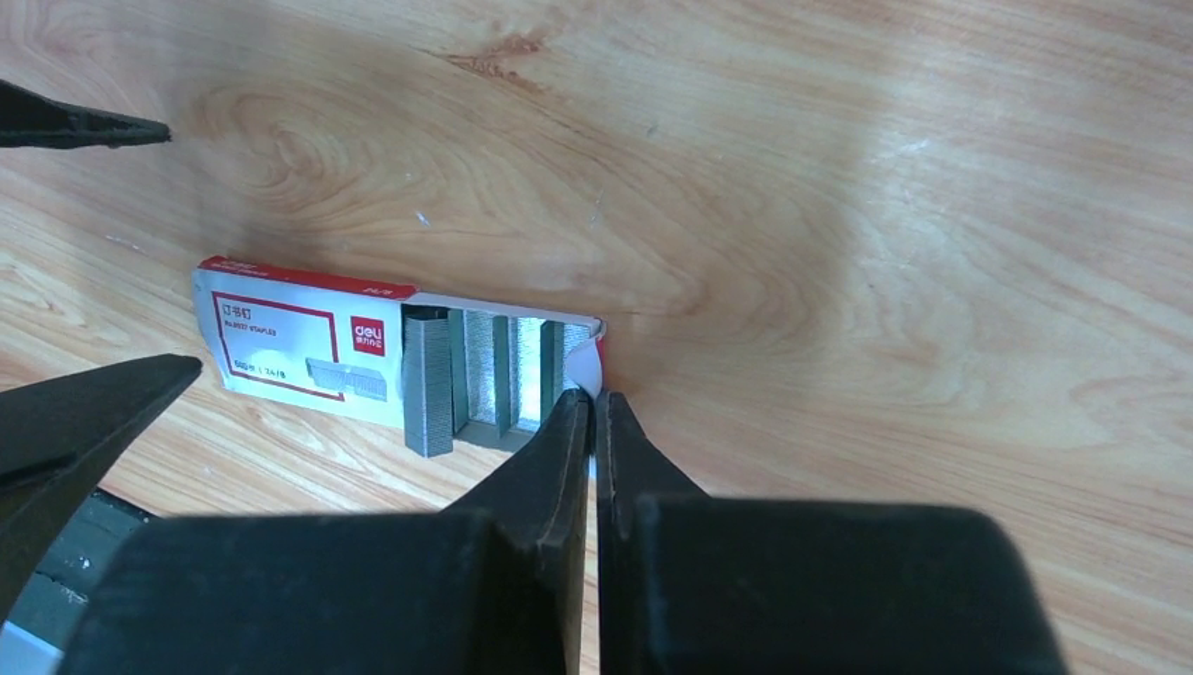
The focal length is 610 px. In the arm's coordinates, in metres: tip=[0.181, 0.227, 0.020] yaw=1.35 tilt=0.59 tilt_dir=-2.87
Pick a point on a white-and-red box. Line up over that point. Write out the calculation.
White-and-red box: pixel (300, 329)
Going straight down, the gripper lands at: (579, 391)
Offset right in the image: about -0.075 m
Offset up in the image: about 0.014 m
Image right, in the arm's axes = (cos(yaw), sin(yaw)) = (cos(1.35), sin(1.35)) = (0.219, 0.976)
Image up, in the arm's axes = (-sin(yaw), cos(yaw)) = (-0.976, 0.219)
Move = offset right * image right + offset up * image up = -0.075 * (0.219, 0.976) + 0.014 * (-0.976, 0.219) = (-0.030, -0.070) m
New position = tip + move = (0.181, 0.227) + (-0.030, -0.070) = (0.151, 0.157) m
Distance to move = sqrt((-0.030)^2 + (-0.070)^2) = 0.076 m
Already lined up (within 0.02 m)? 0.076 >= 0.02, so no
